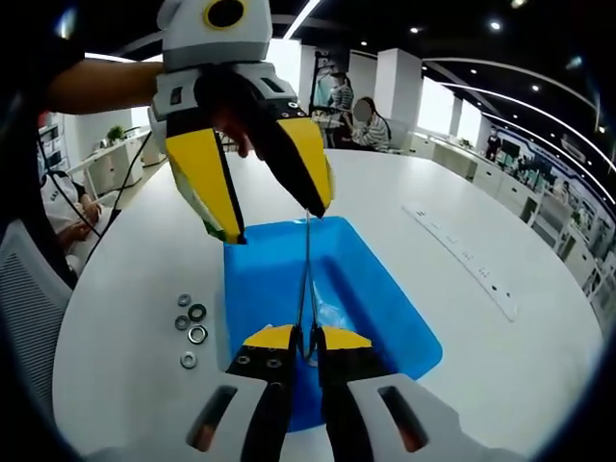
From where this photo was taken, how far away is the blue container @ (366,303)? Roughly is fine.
17 cm
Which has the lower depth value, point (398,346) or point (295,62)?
point (398,346)
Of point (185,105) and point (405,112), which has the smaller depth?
point (185,105)
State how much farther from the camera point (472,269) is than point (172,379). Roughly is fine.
13 cm
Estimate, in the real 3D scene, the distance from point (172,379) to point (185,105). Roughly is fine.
19 cm
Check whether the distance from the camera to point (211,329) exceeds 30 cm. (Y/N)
N
